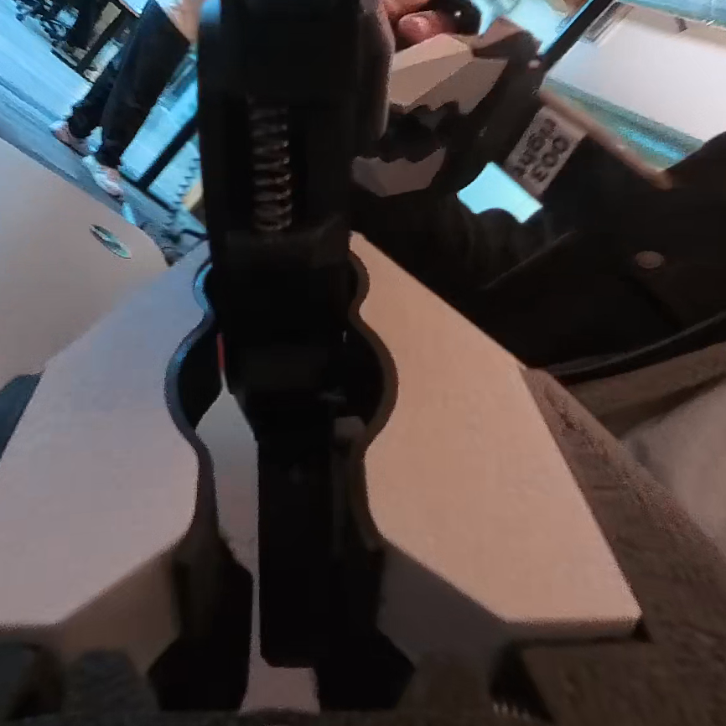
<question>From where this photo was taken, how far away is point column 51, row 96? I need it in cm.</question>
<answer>Maybe 395.8 cm.</answer>
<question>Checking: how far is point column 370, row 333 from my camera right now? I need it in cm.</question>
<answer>10.3 cm.</answer>
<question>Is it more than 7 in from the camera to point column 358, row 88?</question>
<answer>No</answer>
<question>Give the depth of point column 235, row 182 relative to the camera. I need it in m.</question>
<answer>The camera is 0.088 m from point column 235, row 182.</answer>
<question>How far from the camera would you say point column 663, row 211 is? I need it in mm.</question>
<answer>I'd estimate 312 mm.</answer>
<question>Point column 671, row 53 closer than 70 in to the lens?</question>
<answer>No</answer>
